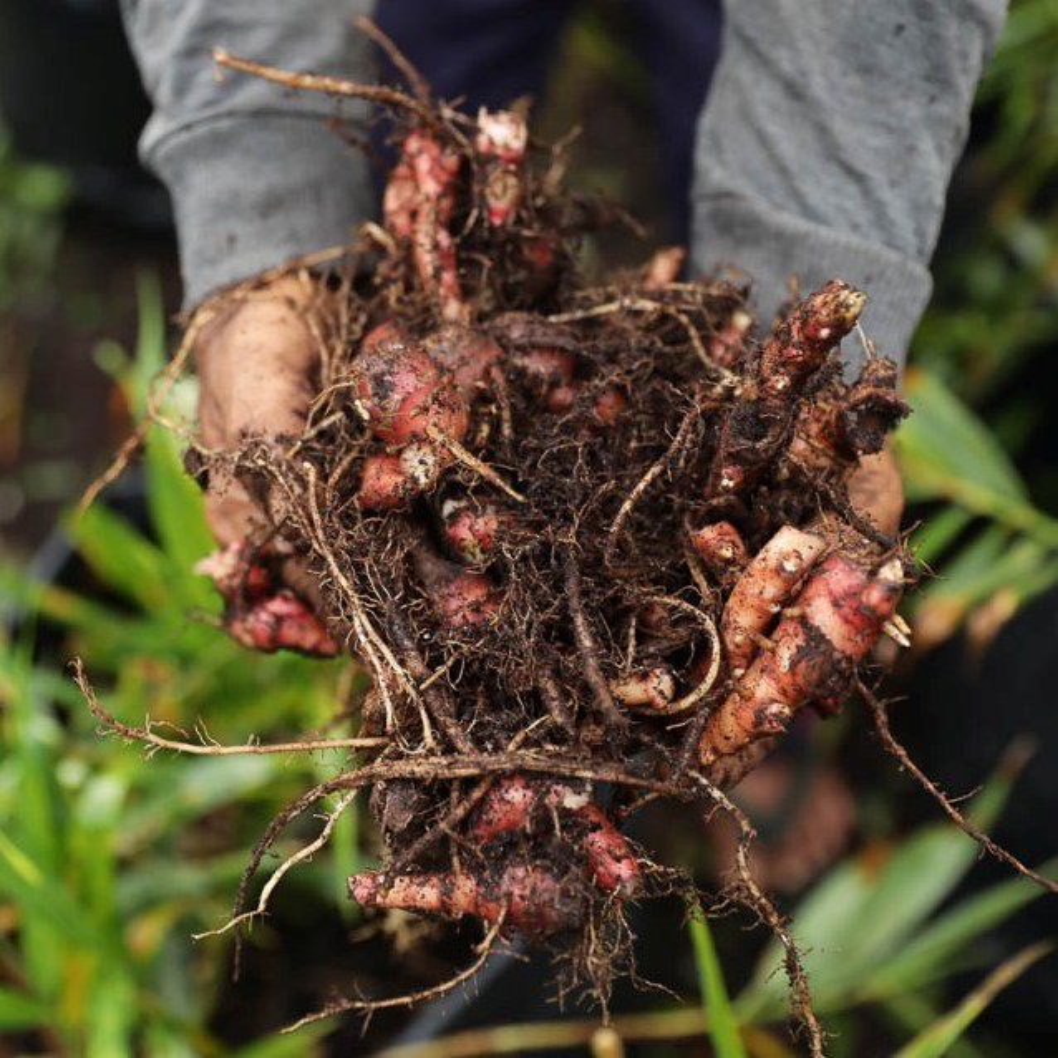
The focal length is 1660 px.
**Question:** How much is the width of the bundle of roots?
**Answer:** 10.6 inches.

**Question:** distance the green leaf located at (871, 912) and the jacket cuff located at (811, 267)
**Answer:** 11.5 inches.

